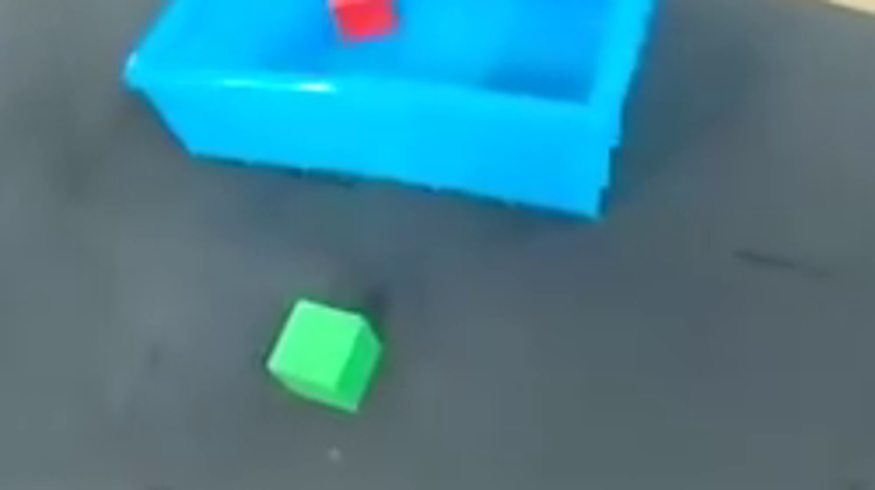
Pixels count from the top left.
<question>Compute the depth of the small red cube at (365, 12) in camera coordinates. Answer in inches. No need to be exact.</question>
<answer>approximately 14 in</answer>
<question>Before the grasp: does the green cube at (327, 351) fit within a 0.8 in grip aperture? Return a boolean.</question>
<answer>false</answer>
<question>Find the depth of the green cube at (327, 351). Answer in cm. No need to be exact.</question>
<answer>approximately 28 cm</answer>
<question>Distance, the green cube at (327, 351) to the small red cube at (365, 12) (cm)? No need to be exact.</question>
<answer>approximately 20 cm</answer>
